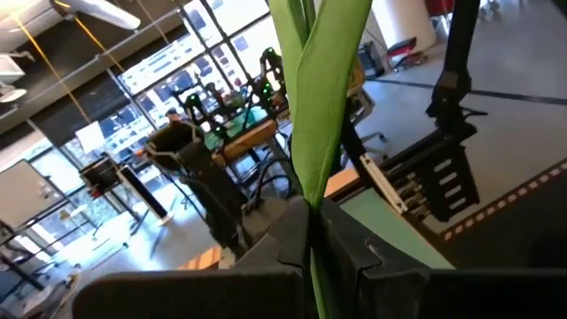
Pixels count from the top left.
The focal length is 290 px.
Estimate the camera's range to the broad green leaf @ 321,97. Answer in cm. 9.6 cm
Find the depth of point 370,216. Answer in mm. 639 mm
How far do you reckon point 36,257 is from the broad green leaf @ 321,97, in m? 5.532 m
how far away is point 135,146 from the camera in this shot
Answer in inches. 170.7 in
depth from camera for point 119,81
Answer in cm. 413.4 cm
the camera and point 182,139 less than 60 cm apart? Yep
